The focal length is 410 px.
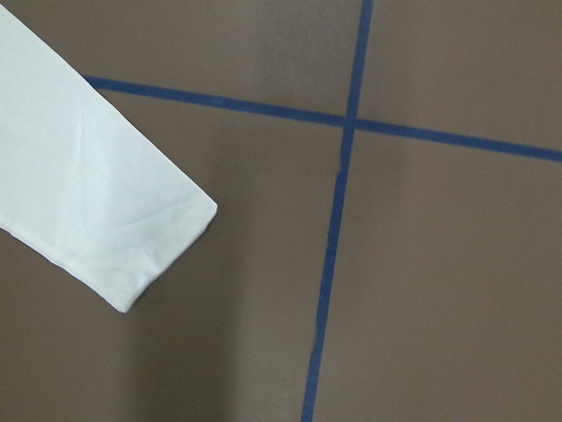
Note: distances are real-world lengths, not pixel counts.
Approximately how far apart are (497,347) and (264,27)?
35.7cm

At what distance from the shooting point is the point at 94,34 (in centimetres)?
36.7

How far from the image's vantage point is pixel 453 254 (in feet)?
1.20

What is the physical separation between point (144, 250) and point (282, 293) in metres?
0.13

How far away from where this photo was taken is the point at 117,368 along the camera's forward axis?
35.5cm

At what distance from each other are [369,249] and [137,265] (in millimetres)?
206

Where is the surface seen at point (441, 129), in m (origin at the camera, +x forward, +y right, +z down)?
(0.369, 0.145, -0.073)

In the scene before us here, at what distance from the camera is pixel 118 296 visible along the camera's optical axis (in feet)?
1.16

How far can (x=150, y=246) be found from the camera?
14.08 inches

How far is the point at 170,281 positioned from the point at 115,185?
0.10 metres

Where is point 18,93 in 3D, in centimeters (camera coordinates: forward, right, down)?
(36.2, -23.6, -10.4)

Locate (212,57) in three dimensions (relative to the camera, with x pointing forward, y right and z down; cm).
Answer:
(36.8, -6.3, -13.8)

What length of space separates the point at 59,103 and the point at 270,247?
228 mm

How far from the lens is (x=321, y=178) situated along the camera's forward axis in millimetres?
366

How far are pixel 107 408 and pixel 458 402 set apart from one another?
310 mm

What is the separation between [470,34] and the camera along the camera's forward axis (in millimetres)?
373

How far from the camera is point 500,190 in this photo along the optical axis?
0.37 metres

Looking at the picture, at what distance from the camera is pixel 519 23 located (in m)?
0.37
